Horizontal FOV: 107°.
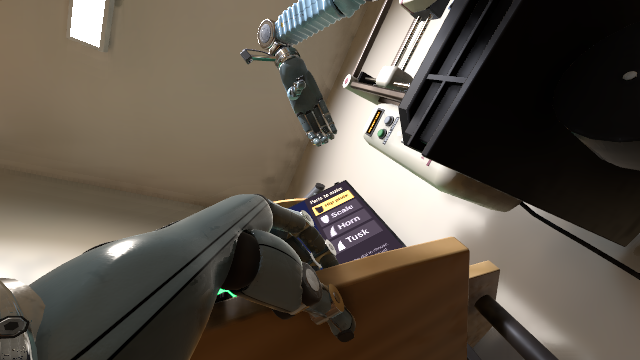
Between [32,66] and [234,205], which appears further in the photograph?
[32,66]

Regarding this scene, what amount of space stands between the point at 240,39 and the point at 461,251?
179.5 cm

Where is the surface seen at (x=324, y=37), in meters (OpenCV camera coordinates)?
(0.032, -1.025, 1.708)

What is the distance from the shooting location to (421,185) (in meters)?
0.904

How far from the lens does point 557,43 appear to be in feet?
0.583

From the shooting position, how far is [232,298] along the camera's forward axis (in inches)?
6.45

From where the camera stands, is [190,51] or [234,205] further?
[190,51]

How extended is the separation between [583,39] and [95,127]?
84.09 inches

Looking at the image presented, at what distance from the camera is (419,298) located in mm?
209

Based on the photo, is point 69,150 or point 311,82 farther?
point 69,150

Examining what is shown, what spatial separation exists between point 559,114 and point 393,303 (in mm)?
194

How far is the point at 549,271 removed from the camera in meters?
0.540

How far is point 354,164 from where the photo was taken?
4.374 feet

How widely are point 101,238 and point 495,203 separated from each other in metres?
1.808

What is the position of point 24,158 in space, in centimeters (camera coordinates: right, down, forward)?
(-184.6, -13.4, 148.4)

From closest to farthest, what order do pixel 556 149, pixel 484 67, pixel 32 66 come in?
1. pixel 484 67
2. pixel 556 149
3. pixel 32 66

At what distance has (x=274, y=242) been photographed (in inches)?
4.38

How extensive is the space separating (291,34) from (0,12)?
175.2cm

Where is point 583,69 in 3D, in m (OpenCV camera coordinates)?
(0.192, -0.080, 0.173)

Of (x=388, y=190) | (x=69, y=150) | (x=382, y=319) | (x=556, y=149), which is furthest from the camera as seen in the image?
(x=69, y=150)

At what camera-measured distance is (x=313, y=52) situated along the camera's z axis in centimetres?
172.9

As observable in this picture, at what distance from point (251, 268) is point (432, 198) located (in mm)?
865

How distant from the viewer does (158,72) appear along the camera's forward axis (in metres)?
1.502
